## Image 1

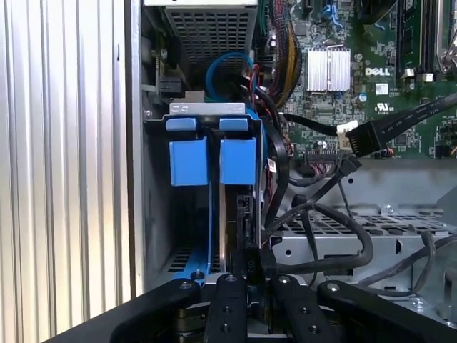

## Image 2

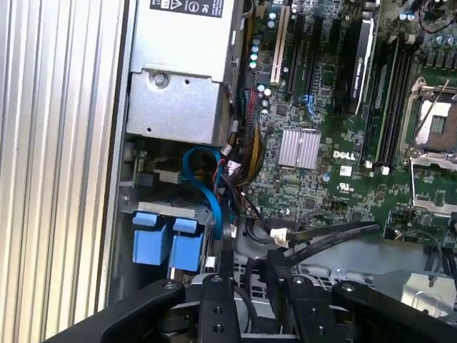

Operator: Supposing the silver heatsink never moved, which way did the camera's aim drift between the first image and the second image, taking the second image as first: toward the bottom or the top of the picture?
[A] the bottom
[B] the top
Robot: A
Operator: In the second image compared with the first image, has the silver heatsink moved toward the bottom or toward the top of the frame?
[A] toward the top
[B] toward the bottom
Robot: B
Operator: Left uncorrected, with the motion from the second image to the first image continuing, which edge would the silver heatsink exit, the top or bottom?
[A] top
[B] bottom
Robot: A
